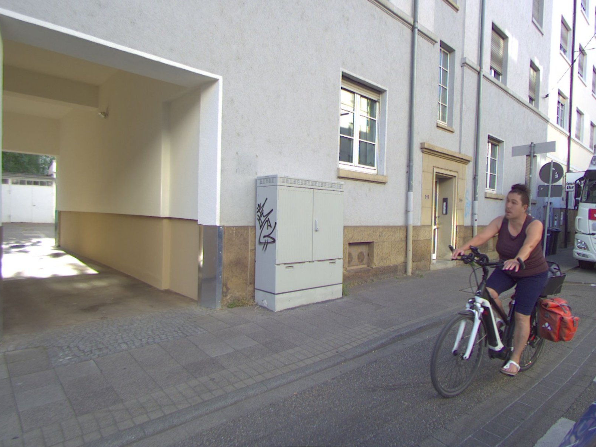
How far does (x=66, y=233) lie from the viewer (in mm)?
12185

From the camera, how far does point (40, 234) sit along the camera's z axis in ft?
55.3

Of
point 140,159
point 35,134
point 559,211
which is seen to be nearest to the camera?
point 140,159

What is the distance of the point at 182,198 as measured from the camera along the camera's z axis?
5940mm

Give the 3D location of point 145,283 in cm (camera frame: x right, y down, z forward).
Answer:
(-272, 103, 669)

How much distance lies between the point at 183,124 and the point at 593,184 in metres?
11.5

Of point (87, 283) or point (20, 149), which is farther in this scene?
point (20, 149)

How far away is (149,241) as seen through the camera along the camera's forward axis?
6866mm

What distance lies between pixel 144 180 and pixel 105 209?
97.8 inches

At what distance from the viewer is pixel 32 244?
12721mm

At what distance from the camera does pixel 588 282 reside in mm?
8531

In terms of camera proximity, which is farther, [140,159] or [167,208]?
[140,159]

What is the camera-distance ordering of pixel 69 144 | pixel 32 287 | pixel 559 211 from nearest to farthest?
pixel 32 287
pixel 69 144
pixel 559 211

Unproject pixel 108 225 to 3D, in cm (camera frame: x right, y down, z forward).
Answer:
(-443, 5, 878)

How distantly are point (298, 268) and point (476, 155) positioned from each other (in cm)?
784

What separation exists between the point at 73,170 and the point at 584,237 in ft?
49.5

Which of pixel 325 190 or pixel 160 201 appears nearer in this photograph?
pixel 325 190

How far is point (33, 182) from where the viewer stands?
29852 millimetres

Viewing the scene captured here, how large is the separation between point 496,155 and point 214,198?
1066 cm

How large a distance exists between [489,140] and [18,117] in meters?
14.7

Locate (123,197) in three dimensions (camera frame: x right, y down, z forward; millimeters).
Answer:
(-3586, -514, 7712)

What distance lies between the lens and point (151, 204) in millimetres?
6583

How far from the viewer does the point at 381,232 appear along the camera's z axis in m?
7.59
